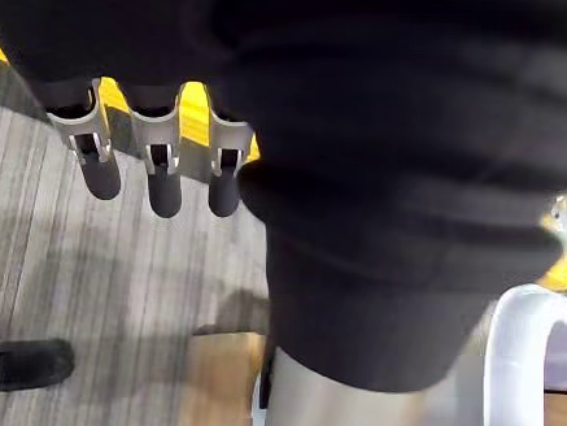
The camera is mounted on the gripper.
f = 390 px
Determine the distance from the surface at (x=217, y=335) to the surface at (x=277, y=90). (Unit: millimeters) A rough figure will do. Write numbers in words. six hundred ten millimetres
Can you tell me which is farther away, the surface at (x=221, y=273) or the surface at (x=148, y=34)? the surface at (x=221, y=273)
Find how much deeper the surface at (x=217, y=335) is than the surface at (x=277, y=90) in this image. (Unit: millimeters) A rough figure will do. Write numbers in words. five hundred fifty-eight millimetres
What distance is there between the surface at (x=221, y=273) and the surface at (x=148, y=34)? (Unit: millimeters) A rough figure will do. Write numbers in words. six hundred eleven millimetres
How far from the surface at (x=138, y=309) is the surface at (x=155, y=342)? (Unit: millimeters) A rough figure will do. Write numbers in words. fifty-six millimetres
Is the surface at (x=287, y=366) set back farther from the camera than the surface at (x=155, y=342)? no
